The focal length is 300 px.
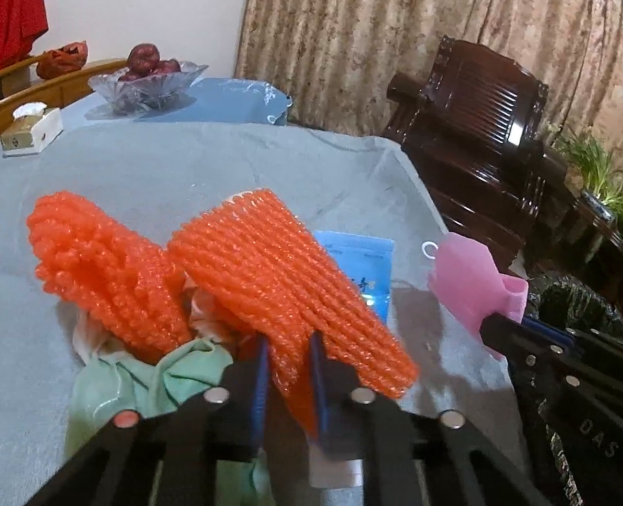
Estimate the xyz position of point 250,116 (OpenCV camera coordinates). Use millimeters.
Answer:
(-122, -285, 560)

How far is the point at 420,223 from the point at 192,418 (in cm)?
27.2

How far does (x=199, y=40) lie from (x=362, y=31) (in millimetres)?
1152

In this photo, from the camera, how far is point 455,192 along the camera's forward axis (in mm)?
1116

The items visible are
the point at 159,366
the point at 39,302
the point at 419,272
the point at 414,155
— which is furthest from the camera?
the point at 414,155

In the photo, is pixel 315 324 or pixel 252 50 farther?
pixel 252 50

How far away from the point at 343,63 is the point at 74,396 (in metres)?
2.24

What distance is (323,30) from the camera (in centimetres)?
168.2

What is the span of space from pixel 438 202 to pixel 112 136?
117.1cm

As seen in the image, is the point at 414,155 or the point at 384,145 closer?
the point at 384,145

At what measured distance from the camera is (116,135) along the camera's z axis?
35.8 centimetres

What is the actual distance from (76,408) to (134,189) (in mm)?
248

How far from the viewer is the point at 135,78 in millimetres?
447

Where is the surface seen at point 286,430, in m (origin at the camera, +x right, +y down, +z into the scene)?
(-0.012, 0.092, 0.133)

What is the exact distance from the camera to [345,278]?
0.14 metres

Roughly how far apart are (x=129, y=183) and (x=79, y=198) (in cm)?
20.9

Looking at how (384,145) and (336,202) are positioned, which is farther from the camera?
(384,145)

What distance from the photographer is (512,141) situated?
4.295 ft

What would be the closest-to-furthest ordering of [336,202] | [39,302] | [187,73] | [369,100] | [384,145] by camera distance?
[39,302] < [336,202] < [384,145] < [187,73] < [369,100]

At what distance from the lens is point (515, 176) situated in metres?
1.16

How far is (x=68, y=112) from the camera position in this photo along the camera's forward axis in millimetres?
495

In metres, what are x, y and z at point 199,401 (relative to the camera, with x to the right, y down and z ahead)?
(-0.030, 0.041, 0.069)

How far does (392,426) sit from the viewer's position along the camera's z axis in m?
0.06
